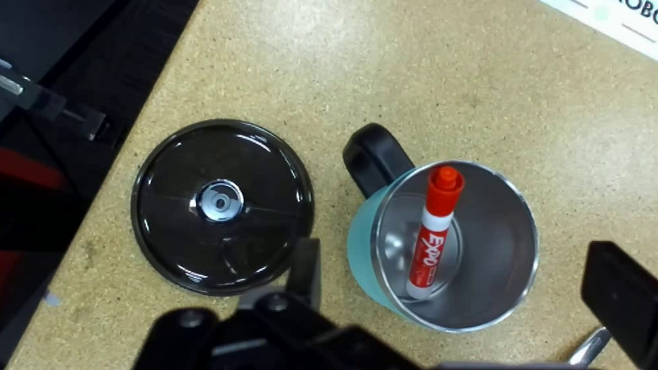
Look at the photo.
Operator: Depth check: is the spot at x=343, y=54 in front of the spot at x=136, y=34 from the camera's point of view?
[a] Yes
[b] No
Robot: [a]
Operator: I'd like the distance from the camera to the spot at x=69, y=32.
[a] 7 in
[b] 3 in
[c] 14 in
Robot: [c]
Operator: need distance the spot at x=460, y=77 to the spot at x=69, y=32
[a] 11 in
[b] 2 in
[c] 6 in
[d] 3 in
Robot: [a]
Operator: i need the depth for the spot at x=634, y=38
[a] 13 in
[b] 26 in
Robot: [b]
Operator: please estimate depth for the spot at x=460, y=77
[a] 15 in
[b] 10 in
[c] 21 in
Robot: [a]
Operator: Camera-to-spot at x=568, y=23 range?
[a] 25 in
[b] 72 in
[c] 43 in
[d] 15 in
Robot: [d]
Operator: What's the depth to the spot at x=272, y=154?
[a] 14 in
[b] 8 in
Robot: [a]
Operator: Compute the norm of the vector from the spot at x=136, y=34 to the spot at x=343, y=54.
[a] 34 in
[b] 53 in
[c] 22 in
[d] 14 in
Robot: [a]
